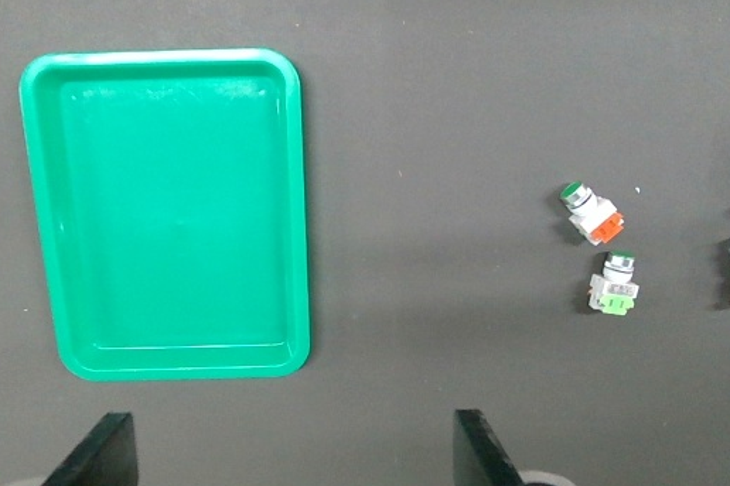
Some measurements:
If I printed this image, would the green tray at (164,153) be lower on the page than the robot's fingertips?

No

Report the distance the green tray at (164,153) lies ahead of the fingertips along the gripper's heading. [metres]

0.399 meters

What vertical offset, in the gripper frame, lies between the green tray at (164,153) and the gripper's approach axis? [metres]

Up: 0.116 meters

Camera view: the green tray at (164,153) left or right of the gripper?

Left

